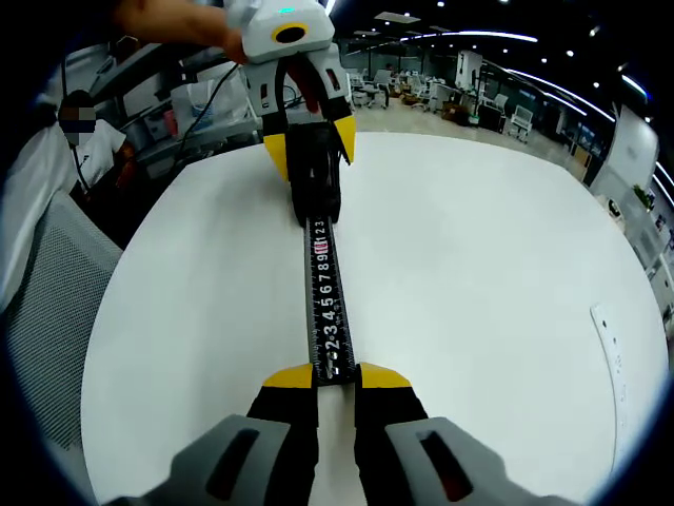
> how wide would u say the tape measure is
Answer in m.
0.023
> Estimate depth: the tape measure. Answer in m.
0.122
